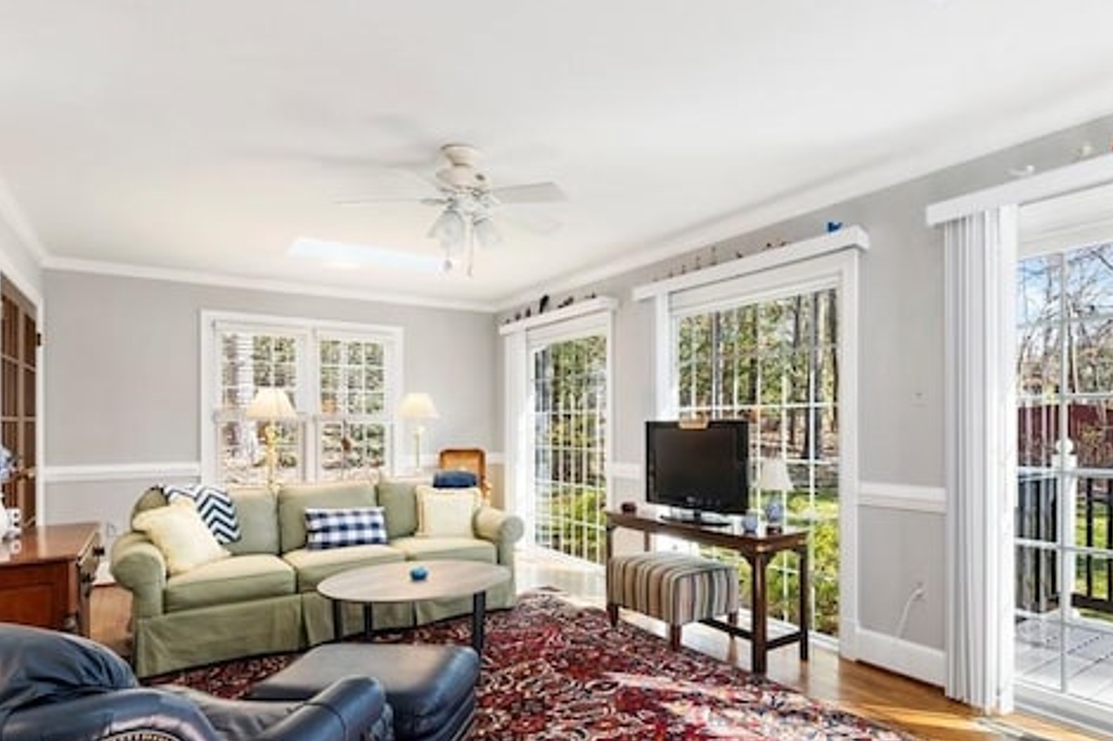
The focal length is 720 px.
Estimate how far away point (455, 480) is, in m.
5.348
